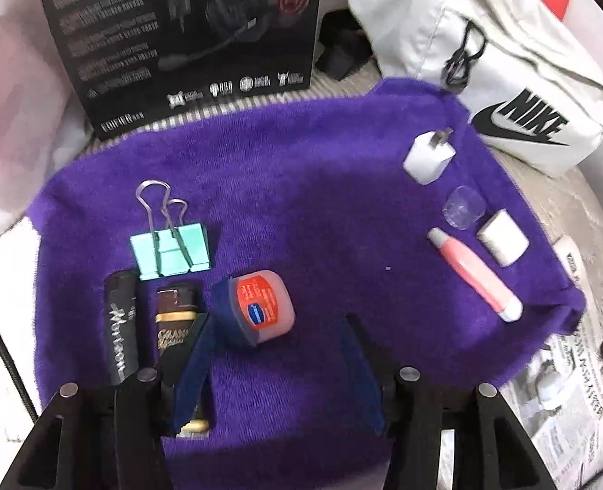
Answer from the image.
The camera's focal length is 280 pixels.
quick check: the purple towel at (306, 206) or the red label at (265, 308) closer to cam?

red label

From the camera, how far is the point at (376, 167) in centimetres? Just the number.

19.8

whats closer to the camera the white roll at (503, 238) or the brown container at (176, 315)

brown container

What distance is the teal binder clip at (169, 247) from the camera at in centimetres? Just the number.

13.7

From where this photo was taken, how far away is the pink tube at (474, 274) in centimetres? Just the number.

15.4

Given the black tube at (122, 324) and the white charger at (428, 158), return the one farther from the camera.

white charger

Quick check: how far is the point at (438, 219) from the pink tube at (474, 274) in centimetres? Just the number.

4.8

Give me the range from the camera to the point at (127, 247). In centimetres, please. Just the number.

14.8

